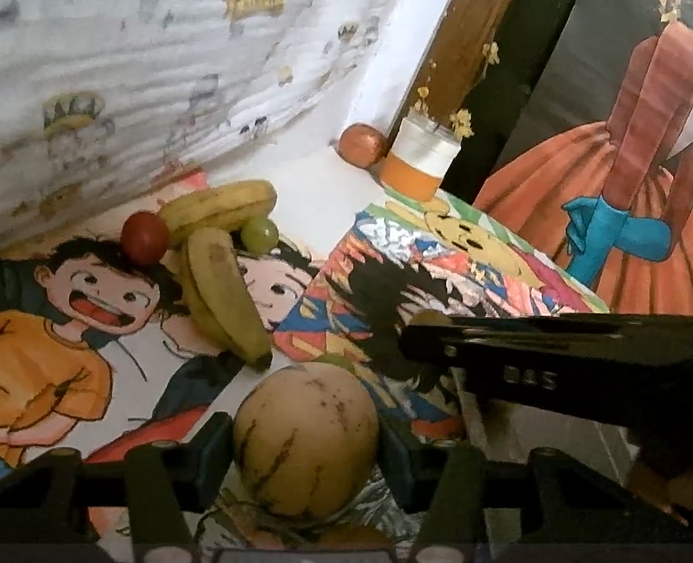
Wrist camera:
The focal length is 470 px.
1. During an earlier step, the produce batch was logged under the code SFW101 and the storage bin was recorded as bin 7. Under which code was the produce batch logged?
The produce batch was logged under the code SFW101.
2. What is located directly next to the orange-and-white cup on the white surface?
A round, reddish-brown object is next to the cup.
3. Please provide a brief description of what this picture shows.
A black gripper is positioned around a round, tan, dark-streaked object on a surface covered with colourful cartoon artwork, with bananas, other round fruit-like items and a cup nearby.
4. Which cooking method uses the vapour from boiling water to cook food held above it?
Steaming
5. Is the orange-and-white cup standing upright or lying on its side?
Standing upright
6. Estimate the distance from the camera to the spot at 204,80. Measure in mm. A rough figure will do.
approximately 246mm
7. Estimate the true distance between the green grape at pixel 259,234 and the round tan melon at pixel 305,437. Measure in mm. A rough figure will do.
approximately 204mm
